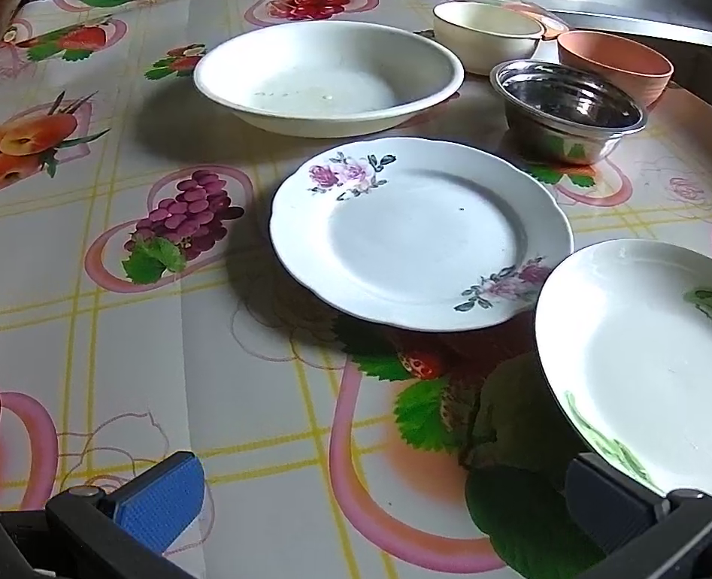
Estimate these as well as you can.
Prompt: Tell me the distance between the camera and the surface at (291, 421).
A: 17 cm
B: 25 cm
Response: B: 25 cm

Prompt: depth from camera for the surface at (152, 48)
A: 22 cm
B: 59 cm
C: 98 cm
D: 36 cm
Response: B: 59 cm

Prompt: In this image, is the surface at (45, 23) over 40 cm away from the camera?
A: Yes
B: No
Response: A: Yes

Prompt: Report the depth value at the surface at (695, 441).
A: 12 cm
B: 24 cm
Response: B: 24 cm

Prompt: Depth difference? the surface at (627, 31) vs. the surface at (393, 568).
A: 66 cm
B: 109 cm
Response: A: 66 cm

Prompt: Estimate the distance from the camera to the surface at (556, 571).
A: 20 cm
B: 10 cm
C: 41 cm
Response: A: 20 cm

